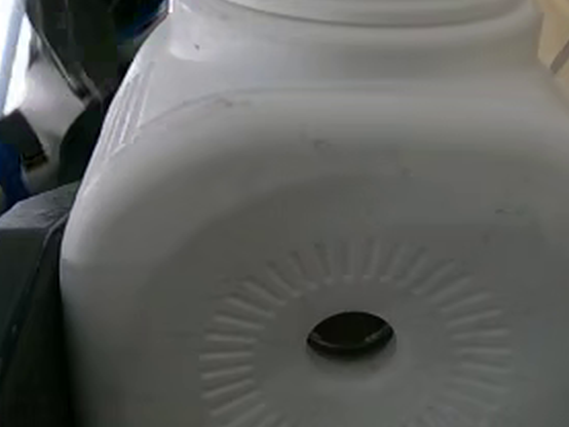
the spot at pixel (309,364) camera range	3.3 inches
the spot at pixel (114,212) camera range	2.8 inches
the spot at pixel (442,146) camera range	2.7 inches
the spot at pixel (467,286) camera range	3.0 inches
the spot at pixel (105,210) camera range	2.8 inches
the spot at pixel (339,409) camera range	3.4 inches
